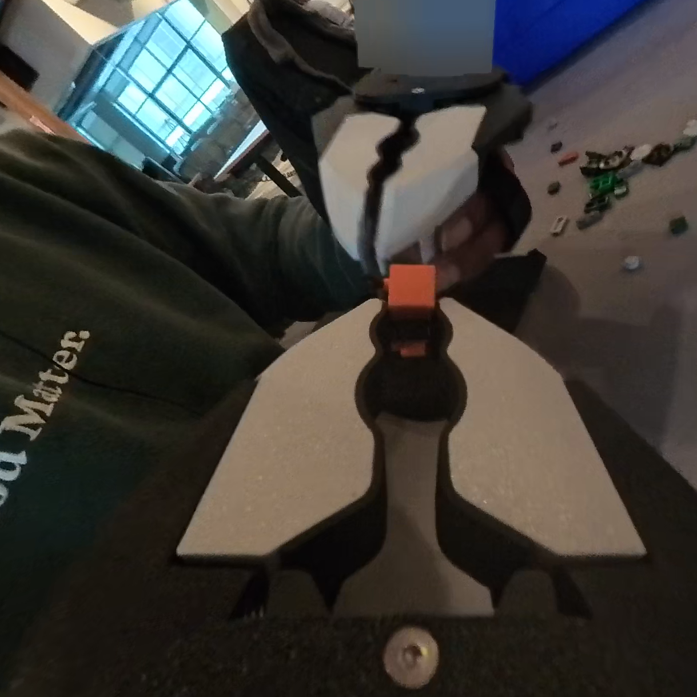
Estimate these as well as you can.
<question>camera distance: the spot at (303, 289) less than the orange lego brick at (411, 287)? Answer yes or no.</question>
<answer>no</answer>
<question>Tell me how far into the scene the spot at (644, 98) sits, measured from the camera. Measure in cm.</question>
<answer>Estimated at 32.2 centimetres.</answer>
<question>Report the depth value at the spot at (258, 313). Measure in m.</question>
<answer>Approximately 0.477 metres.</answer>
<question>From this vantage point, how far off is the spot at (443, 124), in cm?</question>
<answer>Close to 17.7 centimetres.</answer>
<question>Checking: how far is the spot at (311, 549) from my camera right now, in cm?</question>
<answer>Close to 6.8 centimetres.</answer>
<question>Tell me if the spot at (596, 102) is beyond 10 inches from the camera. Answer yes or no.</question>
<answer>yes</answer>
